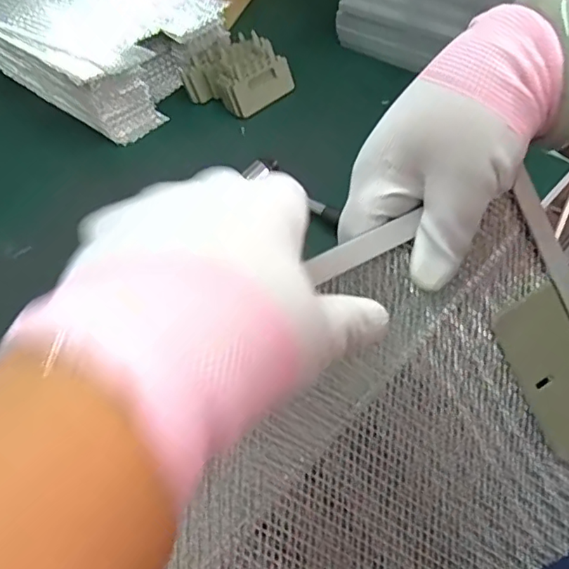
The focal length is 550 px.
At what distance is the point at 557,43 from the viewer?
0.23 metres

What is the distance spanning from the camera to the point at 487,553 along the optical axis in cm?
27.9

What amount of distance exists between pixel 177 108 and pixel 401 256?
533mm

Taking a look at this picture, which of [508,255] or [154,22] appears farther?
[154,22]

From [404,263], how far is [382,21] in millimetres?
534

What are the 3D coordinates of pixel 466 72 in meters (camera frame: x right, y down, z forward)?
(0.077, -0.090, 0.232)

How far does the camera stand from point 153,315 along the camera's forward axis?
133mm

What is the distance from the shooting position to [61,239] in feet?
1.92

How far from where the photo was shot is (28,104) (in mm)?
743

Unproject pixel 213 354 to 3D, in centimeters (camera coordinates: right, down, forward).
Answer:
(-1.8, 1.7, 13.5)

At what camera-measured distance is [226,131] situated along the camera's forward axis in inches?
26.57

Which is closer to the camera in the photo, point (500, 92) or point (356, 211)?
point (500, 92)

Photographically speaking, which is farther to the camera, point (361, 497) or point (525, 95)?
point (361, 497)

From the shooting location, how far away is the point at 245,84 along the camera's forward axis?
0.66 m

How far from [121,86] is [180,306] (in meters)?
0.58

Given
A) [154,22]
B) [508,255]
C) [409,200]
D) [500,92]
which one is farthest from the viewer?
[154,22]

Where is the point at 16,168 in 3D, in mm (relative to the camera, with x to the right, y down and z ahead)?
(-319, -138, 654)

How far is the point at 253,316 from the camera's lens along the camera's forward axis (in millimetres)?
146

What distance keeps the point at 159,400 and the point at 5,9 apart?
781 millimetres

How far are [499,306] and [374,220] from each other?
0.261ft

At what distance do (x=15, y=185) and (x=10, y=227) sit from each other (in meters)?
0.07

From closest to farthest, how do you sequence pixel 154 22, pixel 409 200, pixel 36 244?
pixel 409 200
pixel 36 244
pixel 154 22

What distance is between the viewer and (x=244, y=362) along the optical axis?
0.458ft
